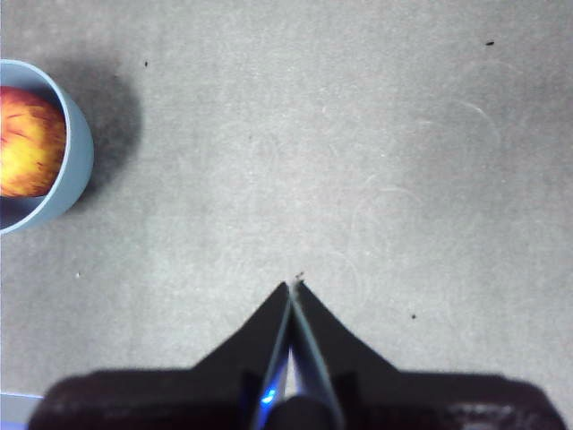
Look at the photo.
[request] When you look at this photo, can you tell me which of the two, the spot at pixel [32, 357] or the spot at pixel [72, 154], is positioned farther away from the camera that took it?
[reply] I'd go with the spot at pixel [32, 357].
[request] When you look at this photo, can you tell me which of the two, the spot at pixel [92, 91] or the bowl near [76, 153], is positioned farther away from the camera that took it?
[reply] I'd go with the spot at pixel [92, 91].
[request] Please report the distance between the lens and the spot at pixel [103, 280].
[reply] 12.0 inches or so.
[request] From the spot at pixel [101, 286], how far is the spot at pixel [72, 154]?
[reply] Roughly 4.0 inches in a straight line.
